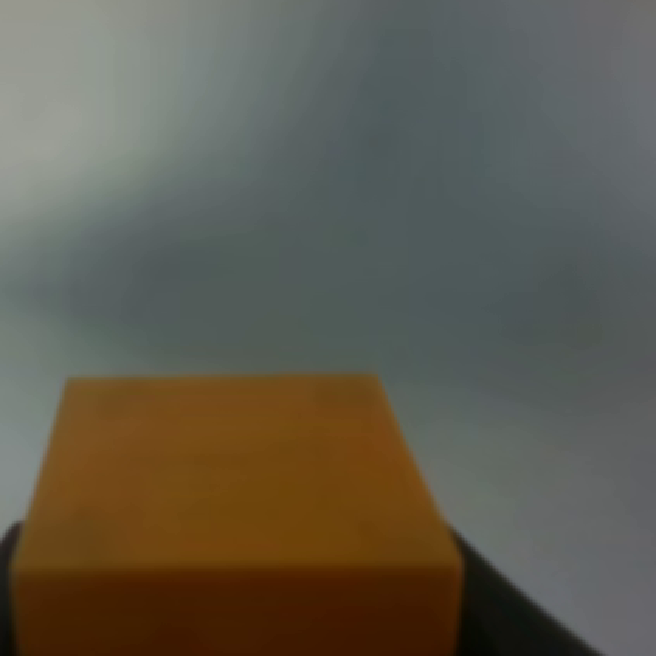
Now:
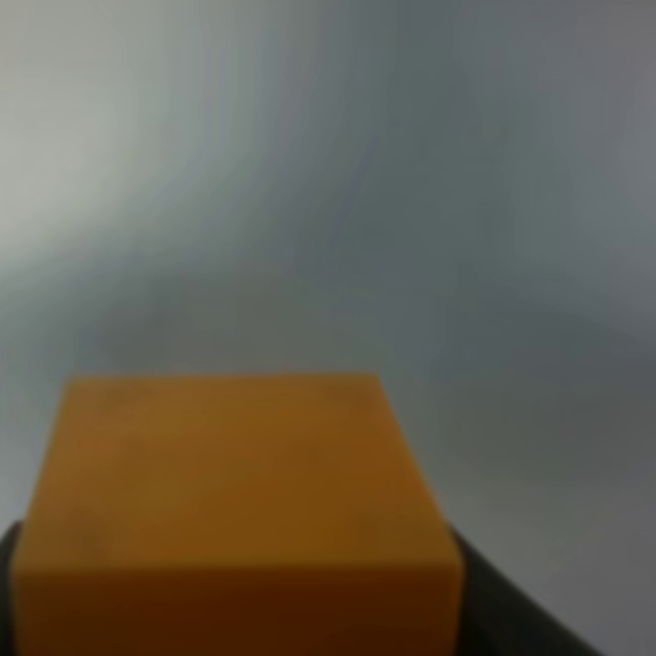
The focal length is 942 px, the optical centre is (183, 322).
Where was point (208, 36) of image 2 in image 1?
[99, 14]
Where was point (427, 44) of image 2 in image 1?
out of view
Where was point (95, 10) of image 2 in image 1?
out of view
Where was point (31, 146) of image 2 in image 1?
out of view
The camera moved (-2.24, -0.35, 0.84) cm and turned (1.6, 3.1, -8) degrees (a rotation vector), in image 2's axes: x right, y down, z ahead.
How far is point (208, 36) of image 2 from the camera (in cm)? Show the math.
Match in image 1: (99, 14)
Lens distortion: small
Corrected for the turn = (99, 14) rotated by (-1.6, -3.1, 8) degrees = (90, 29)
Disparity in x = 90 - 208 = -118 px
Pixels from centre = 90 - 183 = -93 px
Depth = (focal length · move right - pixels from centre · move ahead) / disparity = (942 · (-2.24) - (-93) · 0.84) / (-118) = (-2110.08 - (-78.12)) / (-118) = -2031.96 / (-118) = 17.2 cm
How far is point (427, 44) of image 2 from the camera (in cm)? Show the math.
Match in image 1: out of view, so can't triangulate
Depth ≈ 17.5 cm
